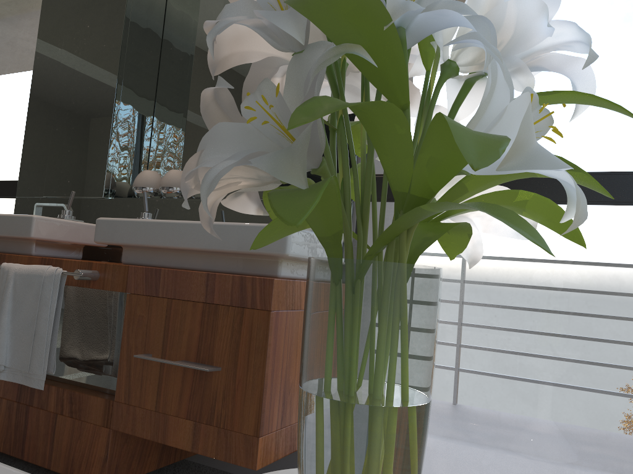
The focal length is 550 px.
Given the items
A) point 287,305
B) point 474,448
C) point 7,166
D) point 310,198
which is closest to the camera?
point 310,198

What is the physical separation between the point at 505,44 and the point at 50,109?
8.36ft

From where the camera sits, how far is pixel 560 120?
3.93 m

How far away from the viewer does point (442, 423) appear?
6472mm

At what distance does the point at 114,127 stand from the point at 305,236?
1.30 meters

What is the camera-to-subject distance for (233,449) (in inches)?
55.3

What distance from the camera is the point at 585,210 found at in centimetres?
44

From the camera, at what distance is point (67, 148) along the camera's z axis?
2.51 meters

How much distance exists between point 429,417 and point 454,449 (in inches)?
239

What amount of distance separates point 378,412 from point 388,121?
26 centimetres

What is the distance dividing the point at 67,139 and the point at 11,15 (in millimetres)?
6504

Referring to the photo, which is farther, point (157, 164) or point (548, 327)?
point (548, 327)

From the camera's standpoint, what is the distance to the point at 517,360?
376 centimetres

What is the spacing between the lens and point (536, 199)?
2.10 feet

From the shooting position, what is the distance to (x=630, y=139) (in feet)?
12.6

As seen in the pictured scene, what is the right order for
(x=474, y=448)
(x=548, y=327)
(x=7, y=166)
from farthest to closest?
(x=474, y=448), (x=7, y=166), (x=548, y=327)

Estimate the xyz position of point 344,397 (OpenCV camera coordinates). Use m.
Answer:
(0.03, 0.15, 0.50)

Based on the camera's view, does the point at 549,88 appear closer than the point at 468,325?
Yes

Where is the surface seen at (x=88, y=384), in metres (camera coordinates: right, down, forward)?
(-0.72, 0.49, 1.73)

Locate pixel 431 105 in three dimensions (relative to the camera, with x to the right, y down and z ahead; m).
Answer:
(0.12, -0.13, 0.57)

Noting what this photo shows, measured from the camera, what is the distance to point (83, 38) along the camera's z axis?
2.54 m

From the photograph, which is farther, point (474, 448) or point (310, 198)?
point (474, 448)

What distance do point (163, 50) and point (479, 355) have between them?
280cm
